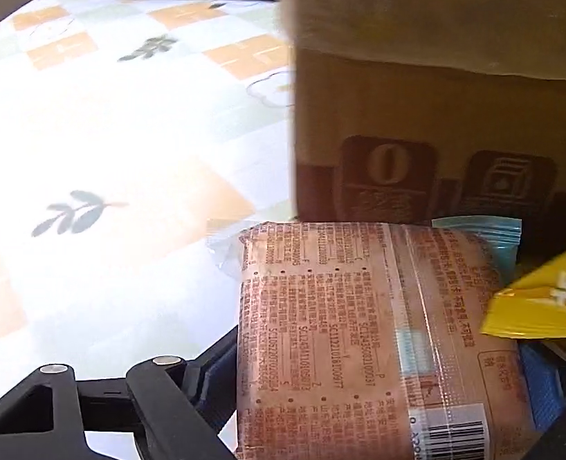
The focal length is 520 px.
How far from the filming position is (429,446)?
101mm

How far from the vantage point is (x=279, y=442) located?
10.5cm

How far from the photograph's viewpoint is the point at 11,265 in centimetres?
21.3

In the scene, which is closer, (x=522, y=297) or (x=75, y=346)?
(x=522, y=297)

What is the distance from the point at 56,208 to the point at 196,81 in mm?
129

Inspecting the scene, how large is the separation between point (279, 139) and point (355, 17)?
0.128 meters

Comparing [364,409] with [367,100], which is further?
[367,100]

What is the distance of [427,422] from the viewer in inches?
4.07

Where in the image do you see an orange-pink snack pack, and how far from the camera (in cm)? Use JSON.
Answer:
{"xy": [360, 355], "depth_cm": 11.6}

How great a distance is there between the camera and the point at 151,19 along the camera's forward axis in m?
0.402

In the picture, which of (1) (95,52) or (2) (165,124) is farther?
(1) (95,52)

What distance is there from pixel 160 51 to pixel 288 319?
0.289 meters

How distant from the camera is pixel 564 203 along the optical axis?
0.180 metres

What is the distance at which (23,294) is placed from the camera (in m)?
0.203

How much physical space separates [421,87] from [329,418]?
0.352 feet

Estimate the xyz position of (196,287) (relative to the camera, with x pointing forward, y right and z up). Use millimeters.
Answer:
(203, -35, -23)

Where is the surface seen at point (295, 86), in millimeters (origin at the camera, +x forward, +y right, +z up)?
(172, 3, 48)

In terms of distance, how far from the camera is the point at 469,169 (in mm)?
178
